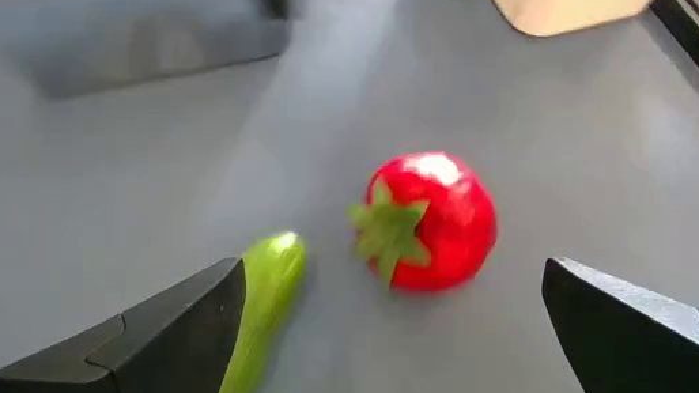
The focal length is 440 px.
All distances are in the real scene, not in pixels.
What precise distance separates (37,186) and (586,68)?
388 mm

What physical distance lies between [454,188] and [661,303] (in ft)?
0.374

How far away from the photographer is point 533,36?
0.349 metres

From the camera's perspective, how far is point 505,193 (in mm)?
280

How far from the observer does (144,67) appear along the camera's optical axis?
11.99 inches

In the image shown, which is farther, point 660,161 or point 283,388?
point 660,161

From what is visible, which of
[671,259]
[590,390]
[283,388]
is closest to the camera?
[590,390]

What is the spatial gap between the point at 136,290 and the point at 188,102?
0.432ft

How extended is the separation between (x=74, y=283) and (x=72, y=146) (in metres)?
0.095

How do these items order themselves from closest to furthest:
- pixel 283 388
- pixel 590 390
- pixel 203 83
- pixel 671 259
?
pixel 590 390, pixel 283 388, pixel 671 259, pixel 203 83

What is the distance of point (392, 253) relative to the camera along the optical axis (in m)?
0.193

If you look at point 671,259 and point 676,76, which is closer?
point 671,259

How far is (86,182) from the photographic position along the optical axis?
0.909 feet

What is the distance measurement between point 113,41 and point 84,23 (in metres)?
0.017

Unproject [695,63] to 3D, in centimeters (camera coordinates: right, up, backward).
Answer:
(27.2, 10.5, -33.7)

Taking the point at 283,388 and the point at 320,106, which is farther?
the point at 320,106

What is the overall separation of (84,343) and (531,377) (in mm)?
224

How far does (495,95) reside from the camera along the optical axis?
1.045 ft

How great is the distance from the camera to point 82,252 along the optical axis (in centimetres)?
25.6

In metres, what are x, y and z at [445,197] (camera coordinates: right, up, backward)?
(0.041, -0.001, -0.185)

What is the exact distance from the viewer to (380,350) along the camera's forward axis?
0.234 m

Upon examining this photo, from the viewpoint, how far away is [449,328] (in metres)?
0.240

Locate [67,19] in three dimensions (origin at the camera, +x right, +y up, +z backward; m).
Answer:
(-0.169, 0.106, -0.273)
